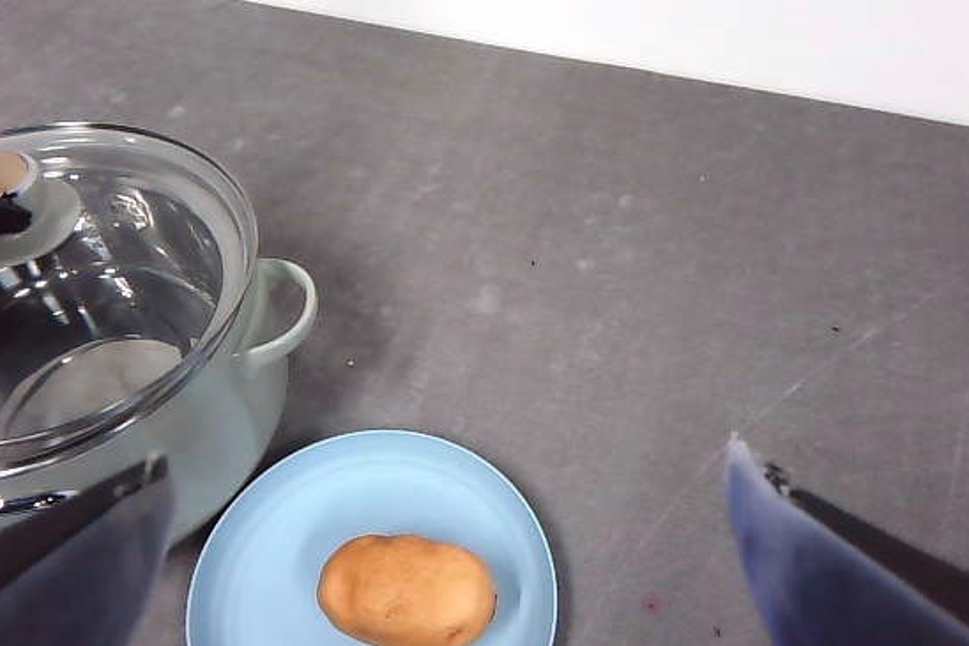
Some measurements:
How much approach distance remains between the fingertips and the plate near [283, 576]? ~0.262 m
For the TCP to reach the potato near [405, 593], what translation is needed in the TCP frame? Left 0.025 m, then down 0.201 m, then forward 0.211 m
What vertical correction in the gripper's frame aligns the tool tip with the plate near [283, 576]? Down 0.231 m
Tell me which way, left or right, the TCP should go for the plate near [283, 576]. Left
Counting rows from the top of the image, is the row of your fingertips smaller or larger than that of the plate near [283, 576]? Smaller
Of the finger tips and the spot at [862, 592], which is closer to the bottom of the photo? The spot at [862, 592]
